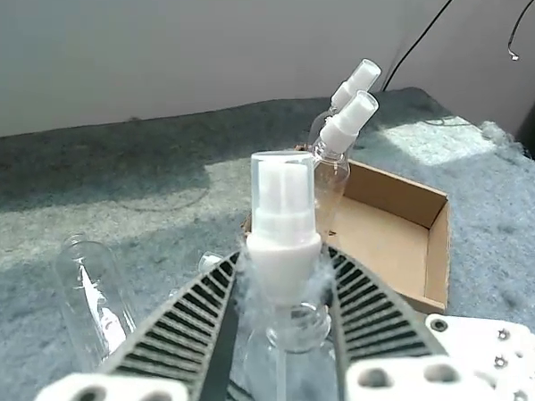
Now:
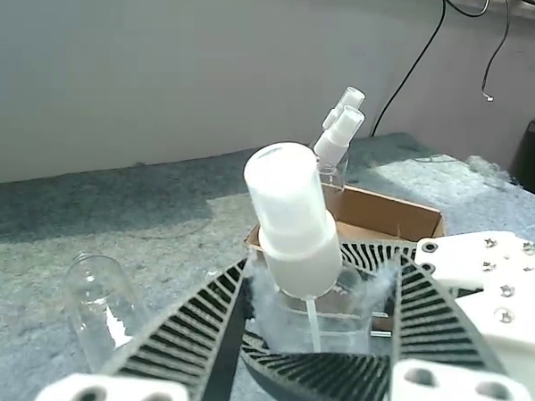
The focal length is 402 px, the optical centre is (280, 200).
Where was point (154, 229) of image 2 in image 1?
[149, 199]
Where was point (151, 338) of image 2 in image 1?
on the gripper
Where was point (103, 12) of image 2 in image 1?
out of view
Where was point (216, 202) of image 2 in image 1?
[214, 168]
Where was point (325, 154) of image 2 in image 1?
[332, 143]
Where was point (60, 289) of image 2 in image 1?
[51, 269]
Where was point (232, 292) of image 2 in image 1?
on the gripper
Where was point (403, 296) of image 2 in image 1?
on the gripper
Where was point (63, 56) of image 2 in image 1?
[48, 2]
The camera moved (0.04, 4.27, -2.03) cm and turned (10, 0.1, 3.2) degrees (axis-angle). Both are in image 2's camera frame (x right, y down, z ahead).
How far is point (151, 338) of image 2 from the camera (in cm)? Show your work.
Same point in image 1: it moves with the camera, so can't triangulate
Estimated depth ≈ 9.3 cm
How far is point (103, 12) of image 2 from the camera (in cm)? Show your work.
Same point in image 1: out of view, so can't triangulate
Estimated depth ≈ 39.7 cm
